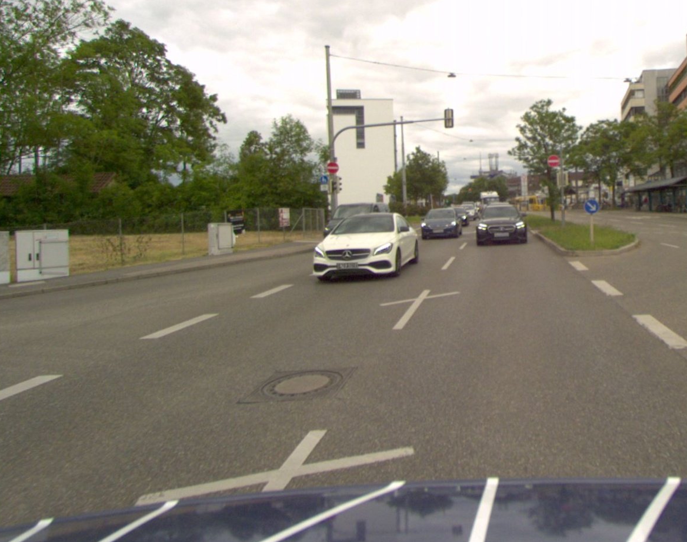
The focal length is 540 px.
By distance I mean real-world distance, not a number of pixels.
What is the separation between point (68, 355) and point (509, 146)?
26.9m

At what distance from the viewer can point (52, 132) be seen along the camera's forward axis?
102ft

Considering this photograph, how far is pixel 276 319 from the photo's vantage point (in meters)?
8.95

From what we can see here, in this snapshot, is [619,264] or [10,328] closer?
[619,264]

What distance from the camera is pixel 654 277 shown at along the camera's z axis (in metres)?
8.47

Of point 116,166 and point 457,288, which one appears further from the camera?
point 116,166

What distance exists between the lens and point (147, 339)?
8479 millimetres

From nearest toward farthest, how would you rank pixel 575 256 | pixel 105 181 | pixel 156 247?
1. pixel 575 256
2. pixel 156 247
3. pixel 105 181

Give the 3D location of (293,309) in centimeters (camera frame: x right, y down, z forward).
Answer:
(-67, 61, 967)

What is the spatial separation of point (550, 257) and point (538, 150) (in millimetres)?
19447

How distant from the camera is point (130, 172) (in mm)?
41677

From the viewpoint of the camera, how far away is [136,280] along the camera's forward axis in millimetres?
16529

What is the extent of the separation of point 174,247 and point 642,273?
64.6ft

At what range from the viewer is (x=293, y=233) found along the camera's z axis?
33219 mm

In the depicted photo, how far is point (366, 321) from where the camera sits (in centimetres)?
808

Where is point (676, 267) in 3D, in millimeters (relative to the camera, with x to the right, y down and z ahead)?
(6596, 14, 9400)

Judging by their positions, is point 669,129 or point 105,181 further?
point 669,129

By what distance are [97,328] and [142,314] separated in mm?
966

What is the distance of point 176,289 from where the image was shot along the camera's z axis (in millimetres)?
14034

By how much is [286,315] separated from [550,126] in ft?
79.7

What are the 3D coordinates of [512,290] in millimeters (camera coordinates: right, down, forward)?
(2825, 347, 8569)

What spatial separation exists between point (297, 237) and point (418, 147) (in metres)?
37.6

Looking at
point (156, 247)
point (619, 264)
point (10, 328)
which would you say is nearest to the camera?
point (619, 264)
